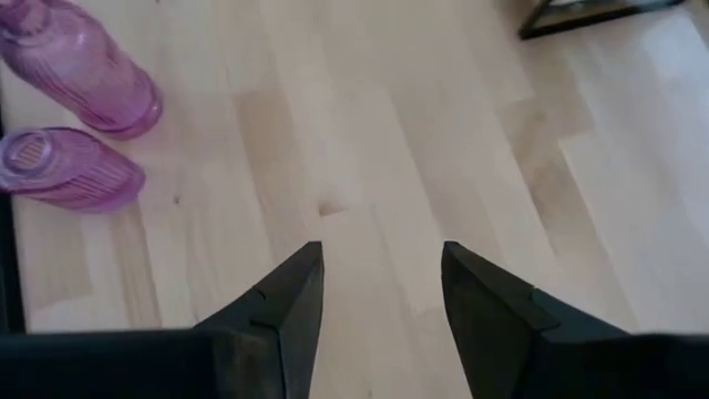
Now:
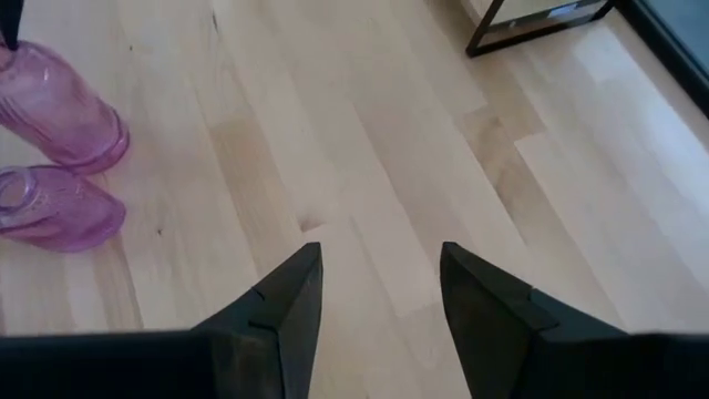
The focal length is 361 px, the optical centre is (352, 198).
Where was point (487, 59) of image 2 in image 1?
[542, 43]
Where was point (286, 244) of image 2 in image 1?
[303, 227]
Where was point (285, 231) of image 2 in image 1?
[303, 213]
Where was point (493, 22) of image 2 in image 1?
[553, 2]
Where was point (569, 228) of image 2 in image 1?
[605, 240]
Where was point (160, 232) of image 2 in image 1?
[177, 201]
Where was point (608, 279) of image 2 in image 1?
[639, 299]
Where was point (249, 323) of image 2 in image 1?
on the gripper
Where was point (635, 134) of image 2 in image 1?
[697, 143]
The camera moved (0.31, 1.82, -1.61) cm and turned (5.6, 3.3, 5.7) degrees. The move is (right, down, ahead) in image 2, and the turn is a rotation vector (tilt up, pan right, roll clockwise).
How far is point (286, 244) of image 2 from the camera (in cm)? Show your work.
Same point in image 1: (303, 227)
Lens distortion: small
Without the rotation = (303, 227) rotated by (-5.6, -3.3, -5.7) degrees = (286, 269)
Parallax in y = 269 - 244 = 25 px
Pixels from centre = 269 - 198 = 71 px
Depth = (focal length × move down - pixels from centre × move ahead) / parallax = (361 × 1.82 - 71 × (-1.61)) / 25 = (657.02 - (-114.31)) / 25 = 771.33 / 25 = 30.9 cm
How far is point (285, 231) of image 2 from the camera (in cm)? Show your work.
Same point in image 1: (303, 213)
Lens distortion: small
Without the rotation = (303, 213) rotated by (-5.6, -3.3, -5.7) degrees = (285, 255)
Parallax in y = 255 - 231 = 24 px
Pixels from centre = 255 - 198 = 57 px
Depth = (focal length × move down - pixels from centre × move ahead) / parallax = (361 × 1.82 - 57 × (-1.61)) / 24 = (657.02 - (-91.77)) / 24 = 748.79 / 24 = 31.2 cm
